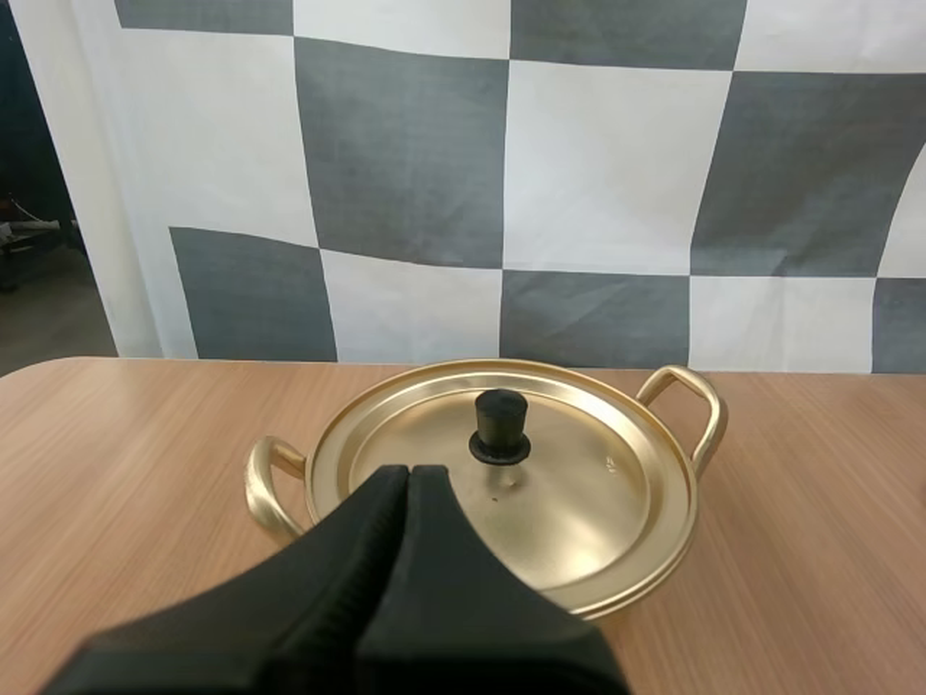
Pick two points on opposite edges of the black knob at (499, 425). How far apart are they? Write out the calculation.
Real size ≈ 3.2 cm
Edge pixels: (499, 390), (499, 464)
Size in pixels = 464 - 390 = 74 px
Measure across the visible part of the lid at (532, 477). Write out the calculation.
Real size ≈ 16.9 cm
Edge pixels: (344, 409), (690, 534)
Size in pixels = sqrt((690 - 344)^2 + (534 - 409)^2) = 368 px
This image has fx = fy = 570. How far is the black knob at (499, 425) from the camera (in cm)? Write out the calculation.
Distance = focal length * real size / size in pixels = 570 * 3.2 / 74 = 24.6 cm
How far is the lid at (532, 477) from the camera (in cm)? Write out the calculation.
Distance = focal length * real size / size in pixels = 570 * 16.9 / 368 = 26.2 cm
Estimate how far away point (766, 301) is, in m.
0.466
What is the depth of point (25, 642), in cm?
24.7
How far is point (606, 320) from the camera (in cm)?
46.5
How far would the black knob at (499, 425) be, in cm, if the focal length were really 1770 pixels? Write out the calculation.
Distance = focal length * real size / size in pixels = 1770 * 3.2 / 74 = 76.5 cm
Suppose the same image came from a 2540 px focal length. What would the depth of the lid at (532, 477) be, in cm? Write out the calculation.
Distance = focal length * real size / size in pixels = 2540 * 16.9 / 368 = 116.6 cm
